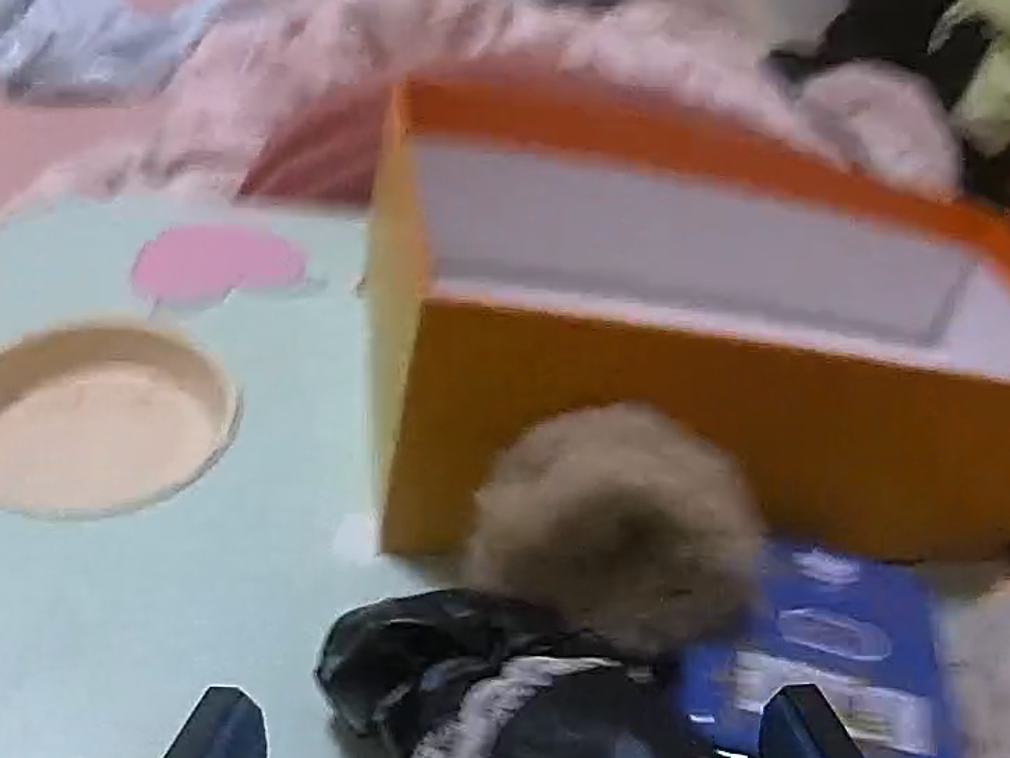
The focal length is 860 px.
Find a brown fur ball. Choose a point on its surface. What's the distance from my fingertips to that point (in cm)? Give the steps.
Where the fingertips would meet: pixel (509, 697), depth ≈ 13.1 cm
Brown fur ball: pixel (610, 517), depth ≈ 14.5 cm
Forward = object depth - fingertip depth = 14.5 - 13.1 = 1.4 cm
Right of the fingertips ≈ 1.7 cm
Down from the fingertips ≈ -2.7 cm
Distance = √(forward² + right² + down²) = √(1.4² + 1.7² + (-2.7)²) = 3.5 cm
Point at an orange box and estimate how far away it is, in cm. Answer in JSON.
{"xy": [913, 385], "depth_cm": 17.0}
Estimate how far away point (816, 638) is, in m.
0.17
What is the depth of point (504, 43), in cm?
59.7
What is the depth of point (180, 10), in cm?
84.9
